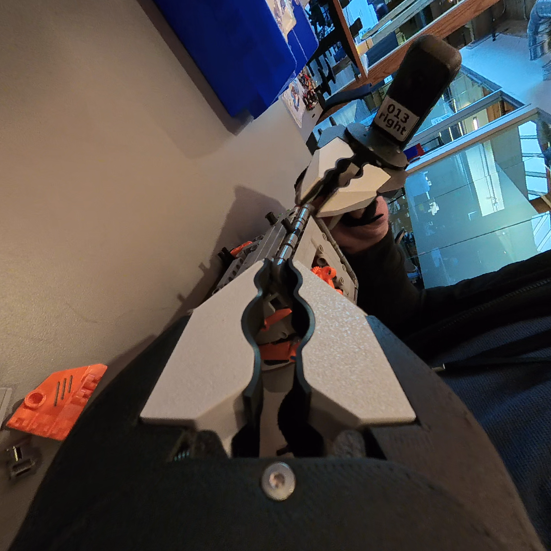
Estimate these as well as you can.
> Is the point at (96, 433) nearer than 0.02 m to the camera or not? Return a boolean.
False
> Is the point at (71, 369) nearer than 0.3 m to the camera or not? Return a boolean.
True
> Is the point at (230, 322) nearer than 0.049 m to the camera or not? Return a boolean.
False
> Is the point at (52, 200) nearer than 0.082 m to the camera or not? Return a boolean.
False
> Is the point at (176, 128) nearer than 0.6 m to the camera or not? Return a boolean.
True
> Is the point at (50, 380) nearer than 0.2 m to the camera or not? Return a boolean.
True
